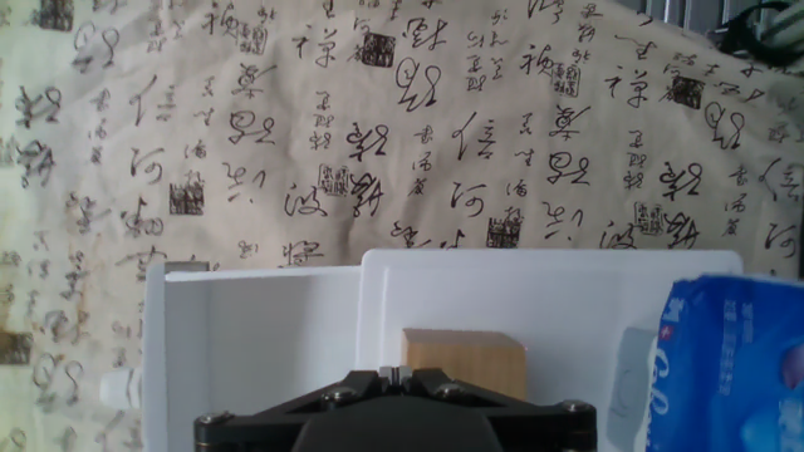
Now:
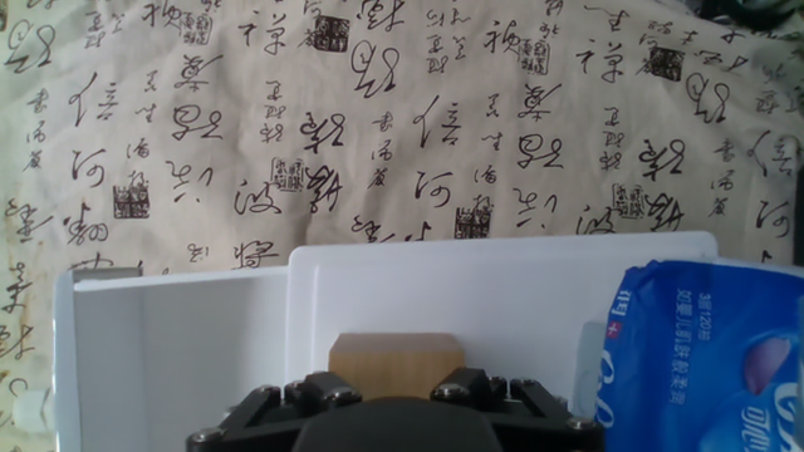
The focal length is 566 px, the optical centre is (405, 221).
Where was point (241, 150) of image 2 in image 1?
[292, 155]
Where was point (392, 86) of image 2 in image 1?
[433, 101]
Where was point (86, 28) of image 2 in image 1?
[148, 33]
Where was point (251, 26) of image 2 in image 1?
[304, 40]
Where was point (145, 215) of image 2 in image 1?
[199, 212]
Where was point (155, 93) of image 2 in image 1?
[212, 98]
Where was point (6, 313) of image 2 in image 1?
[64, 299]
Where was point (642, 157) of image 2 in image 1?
[662, 178]
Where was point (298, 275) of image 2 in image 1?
[370, 275]
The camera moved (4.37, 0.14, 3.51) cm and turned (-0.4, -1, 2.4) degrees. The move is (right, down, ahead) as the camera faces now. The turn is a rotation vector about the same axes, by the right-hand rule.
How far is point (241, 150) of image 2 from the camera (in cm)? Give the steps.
Match in image 1: (292, 155)
Lens distortion: small
Without the rotation = (292, 155) rotated by (0.4, 1, -2.4) degrees = (299, 156)
Parallax in x = 299 - 241 = 58 px
Pixels from centre = 299 - 405 = -106 px
Depth = (focal length × move right - pixels from centre × move ahead) / parallax = (566 × 4.37 - (-106) × 3.51) / 58 = (2473.42 - (-372.06)) / 58 = 2845.48 / 58 = 49.1 cm
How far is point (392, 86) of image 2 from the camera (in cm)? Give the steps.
Match in image 1: (433, 101)
Lens distortion: small
Without the rotation = (433, 101) rotated by (0.4, 1, -2.4) degrees = (438, 95)
Parallax in x = 438 - 392 = 46 px
Pixels from centre = 438 - 405 = 33 px
Depth = (focal length × move right - pixels from centre × move ahead) / parallax = (566 × 4.37 - 33 × 3.51) / 46 = (2473.42 - 115.83) / 46 = 2357.59 / 46 = 51.3 cm
